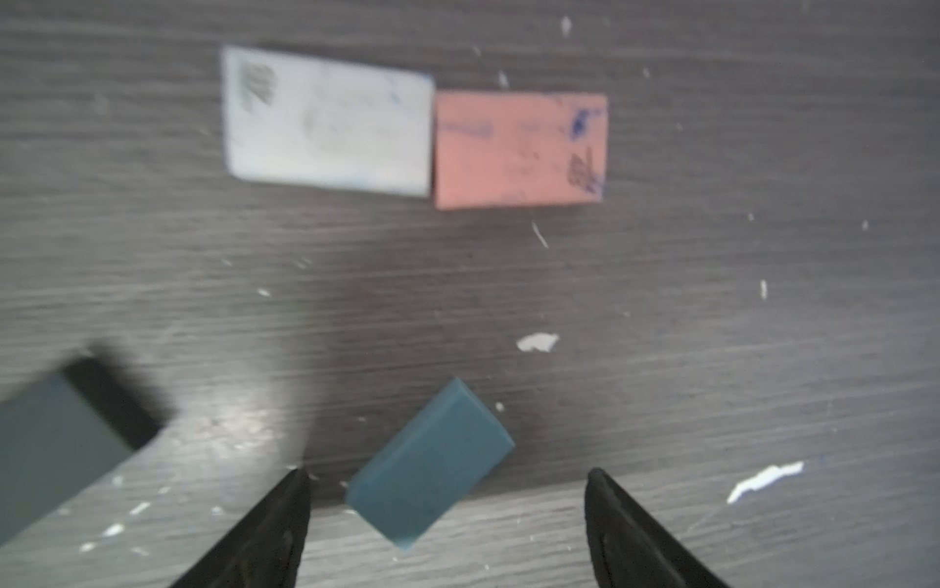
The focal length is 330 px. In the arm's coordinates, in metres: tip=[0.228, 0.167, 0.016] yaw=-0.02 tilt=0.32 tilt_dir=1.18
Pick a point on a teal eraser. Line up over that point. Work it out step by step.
Teal eraser: pixel (430, 463)
Where the gripper would land: (458, 483)
Error right in the picture ≈ -0.009 m
Error up in the picture ≈ 0.008 m
Picture right, in the arm's axes = (cos(yaw), sin(yaw)) = (cos(-0.02), sin(-0.02)) = (1.000, -0.020)
Picture up, in the arm's axes = (-sin(yaw), cos(yaw)) = (0.020, 1.000)
Move = error right · picture right + error up · picture up = -0.009 · (1.000, -0.020) + 0.008 · (0.020, 1.000) = (-0.009, 0.008) m
New position = tip + move = (0.228, 0.167) + (-0.009, 0.008) = (0.219, 0.175) m
Distance to move = √((-0.009)² + 0.008²) = 0.012 m
Lined up to begin with (within 0.02 m)? 0.012 < 0.02, so yes
